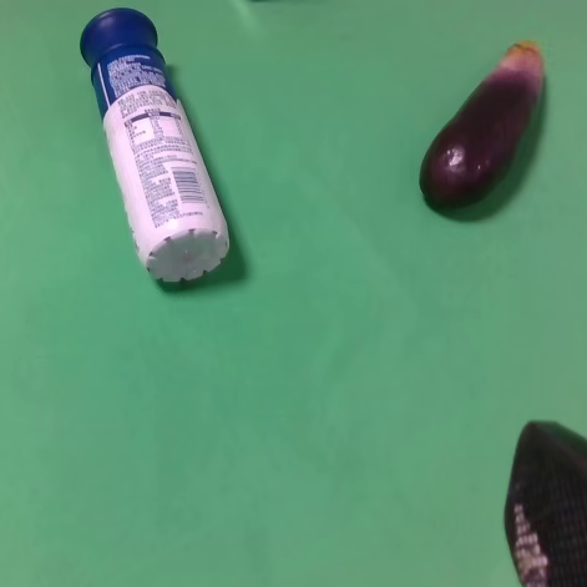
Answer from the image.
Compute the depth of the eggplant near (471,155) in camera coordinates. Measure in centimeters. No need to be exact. 39 centimeters
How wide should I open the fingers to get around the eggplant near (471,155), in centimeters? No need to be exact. 4 centimeters
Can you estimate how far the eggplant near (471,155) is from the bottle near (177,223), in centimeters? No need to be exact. 16 centimeters
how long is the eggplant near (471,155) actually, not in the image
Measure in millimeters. 105 millimeters
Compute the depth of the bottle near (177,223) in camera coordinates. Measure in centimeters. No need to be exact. 36 centimeters
